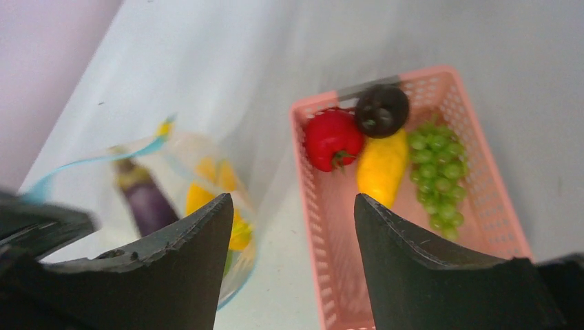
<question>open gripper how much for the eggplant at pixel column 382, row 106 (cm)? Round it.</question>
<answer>6</answer>
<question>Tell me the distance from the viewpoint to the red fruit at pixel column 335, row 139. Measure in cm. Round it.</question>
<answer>37</answer>
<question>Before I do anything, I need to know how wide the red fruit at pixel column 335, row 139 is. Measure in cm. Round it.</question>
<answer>7</answer>
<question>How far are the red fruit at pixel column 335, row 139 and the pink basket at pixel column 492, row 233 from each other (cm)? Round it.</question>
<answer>21</answer>
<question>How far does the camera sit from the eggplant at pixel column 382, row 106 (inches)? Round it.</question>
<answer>13</answer>
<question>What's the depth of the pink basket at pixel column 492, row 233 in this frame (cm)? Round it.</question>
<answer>33</answer>
